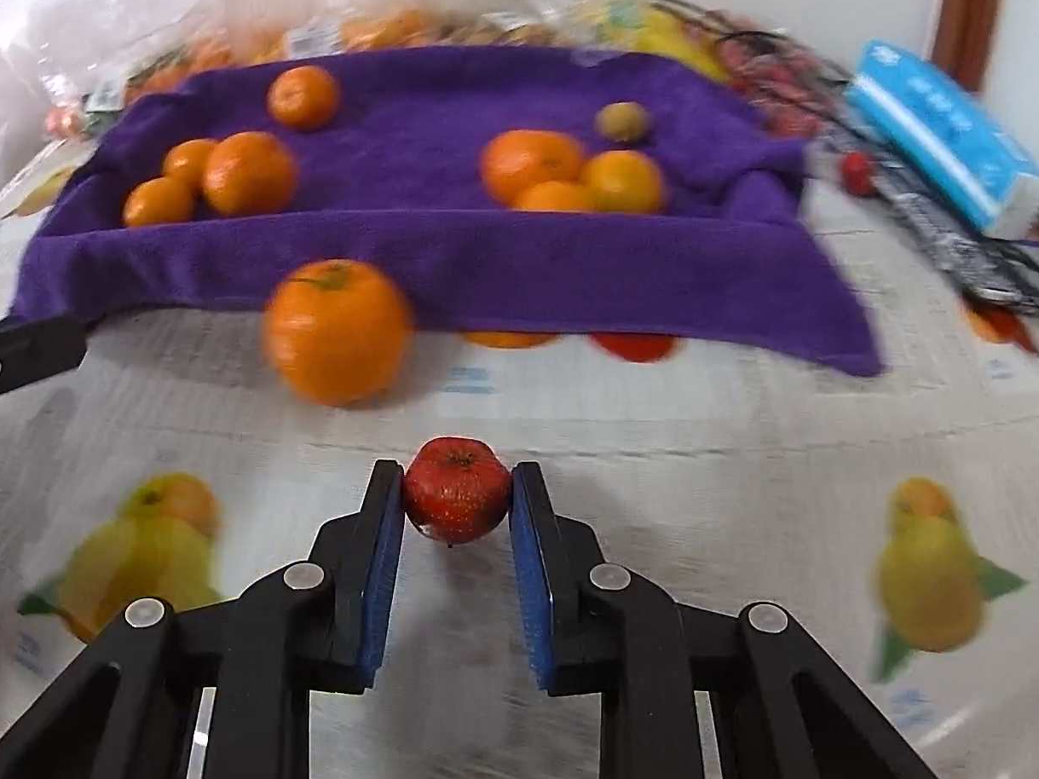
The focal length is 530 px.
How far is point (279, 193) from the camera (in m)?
0.216
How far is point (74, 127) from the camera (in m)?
0.357
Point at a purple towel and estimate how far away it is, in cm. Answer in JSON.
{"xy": [392, 193], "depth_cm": 23.6}
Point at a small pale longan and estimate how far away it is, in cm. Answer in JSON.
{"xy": [624, 124], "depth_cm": 25.0}
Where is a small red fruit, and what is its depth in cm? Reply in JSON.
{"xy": [458, 488], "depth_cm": 10.4}
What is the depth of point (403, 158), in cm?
25.9
